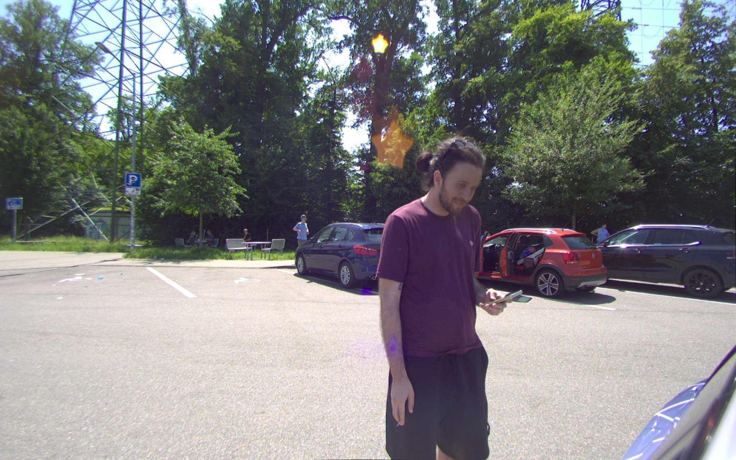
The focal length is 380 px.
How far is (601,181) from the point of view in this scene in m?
15.9

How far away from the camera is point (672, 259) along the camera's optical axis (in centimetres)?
882

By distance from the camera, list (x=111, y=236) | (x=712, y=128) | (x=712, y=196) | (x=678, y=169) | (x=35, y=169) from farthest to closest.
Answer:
(x=111, y=236)
(x=35, y=169)
(x=712, y=128)
(x=712, y=196)
(x=678, y=169)

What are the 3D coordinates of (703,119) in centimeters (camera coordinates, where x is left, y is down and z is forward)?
(-2081, -627, 2322)

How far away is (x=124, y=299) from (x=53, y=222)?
47.6 metres

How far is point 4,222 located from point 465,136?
53.1 metres

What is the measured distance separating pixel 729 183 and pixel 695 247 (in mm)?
18081

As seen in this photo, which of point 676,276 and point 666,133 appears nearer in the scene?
point 676,276

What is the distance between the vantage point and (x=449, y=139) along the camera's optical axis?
1.51m

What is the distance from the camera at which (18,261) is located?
14.7m

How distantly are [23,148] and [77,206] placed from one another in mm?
17909

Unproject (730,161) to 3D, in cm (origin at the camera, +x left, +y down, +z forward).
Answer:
(-1862, -310, 1930)

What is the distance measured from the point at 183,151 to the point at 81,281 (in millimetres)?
10349

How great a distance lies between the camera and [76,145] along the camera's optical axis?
48226mm

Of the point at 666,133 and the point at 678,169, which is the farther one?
the point at 666,133

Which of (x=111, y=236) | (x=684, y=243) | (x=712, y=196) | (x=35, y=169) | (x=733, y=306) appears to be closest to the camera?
(x=733, y=306)

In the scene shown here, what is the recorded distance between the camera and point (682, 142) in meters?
21.6

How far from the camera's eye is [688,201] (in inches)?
812

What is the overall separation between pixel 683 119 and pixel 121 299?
26839 millimetres

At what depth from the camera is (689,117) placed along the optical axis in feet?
70.7

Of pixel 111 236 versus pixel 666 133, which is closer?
pixel 666 133

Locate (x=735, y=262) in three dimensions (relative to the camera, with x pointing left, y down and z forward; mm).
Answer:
(-7876, 750, 8040)

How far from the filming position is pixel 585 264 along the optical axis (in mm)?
8088
